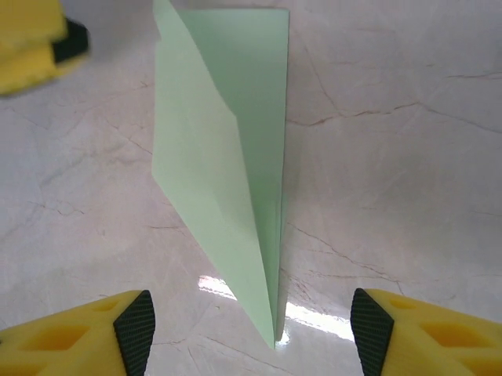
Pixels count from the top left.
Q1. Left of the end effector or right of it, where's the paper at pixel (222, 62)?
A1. left

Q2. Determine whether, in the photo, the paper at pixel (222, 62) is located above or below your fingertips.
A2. above

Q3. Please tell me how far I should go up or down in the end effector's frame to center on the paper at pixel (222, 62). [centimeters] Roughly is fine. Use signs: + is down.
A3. -6

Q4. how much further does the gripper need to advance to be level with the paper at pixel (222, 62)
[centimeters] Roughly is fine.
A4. 14

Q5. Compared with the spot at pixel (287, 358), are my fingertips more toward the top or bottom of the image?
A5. top

